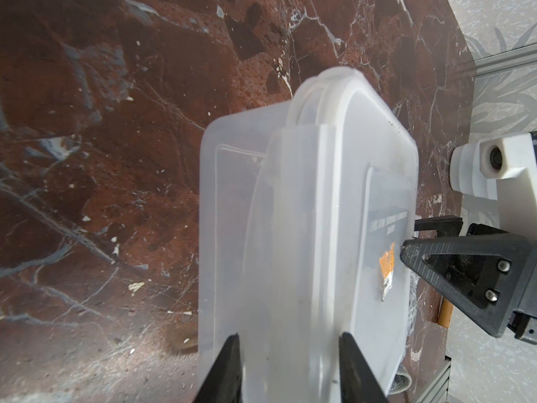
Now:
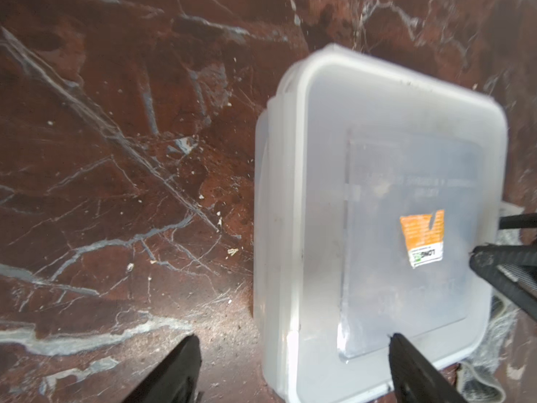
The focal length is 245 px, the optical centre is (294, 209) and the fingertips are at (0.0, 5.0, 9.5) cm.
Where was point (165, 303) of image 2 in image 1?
[23, 375]
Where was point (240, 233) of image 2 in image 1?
[147, 262]
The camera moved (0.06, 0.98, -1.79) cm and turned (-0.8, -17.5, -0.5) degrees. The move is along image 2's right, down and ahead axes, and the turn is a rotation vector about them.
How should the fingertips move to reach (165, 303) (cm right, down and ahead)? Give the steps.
Same point in image 1: (23, 375)
Lens distortion: small
Corrected for the turn = (23, 375) rotated by (0.8, 17.5, 0.5) degrees = (151, 332)
Parallax in y = 332 − 303 = 29 px
Pixels from centre = 332 − 209 = 123 px
Depth = (focal length × move down − pixels from centre × move ahead) / parallax = (245 × 0.98 − 123 × (-1.79)) / 29 = (240.1 − (-220.17)) / 29 = 460.27 / 29 = 15.9 cm
Right of the camera ≈ -8.4 cm
Down from the camera ≈ 5.7 cm
Offset = (right, down, depth) − fingertips = (-8.4, 5.7, 15.9) − (0.0, 5.0, 9.5) = (-8.4, 0.7, 6.4) cm
Would the fingertips close on that exact spot? no
